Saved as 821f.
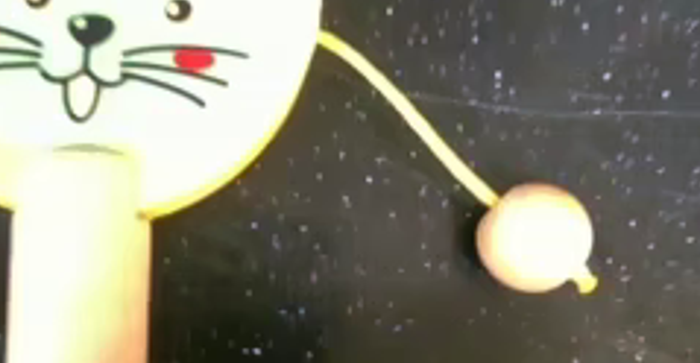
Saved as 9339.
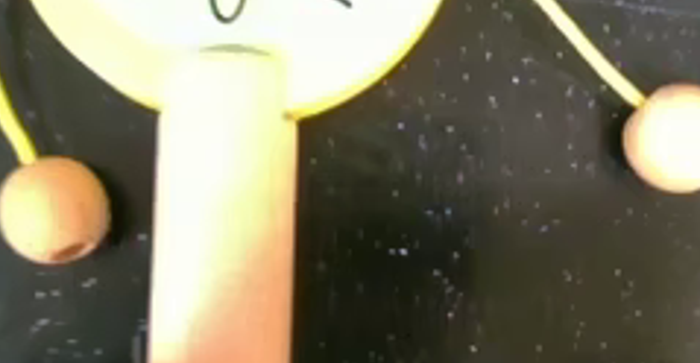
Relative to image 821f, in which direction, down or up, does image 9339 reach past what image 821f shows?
down

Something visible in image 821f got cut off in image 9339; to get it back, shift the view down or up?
up

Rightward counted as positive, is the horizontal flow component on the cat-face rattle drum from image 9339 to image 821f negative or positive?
negative

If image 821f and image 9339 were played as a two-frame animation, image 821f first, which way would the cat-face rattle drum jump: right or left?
right

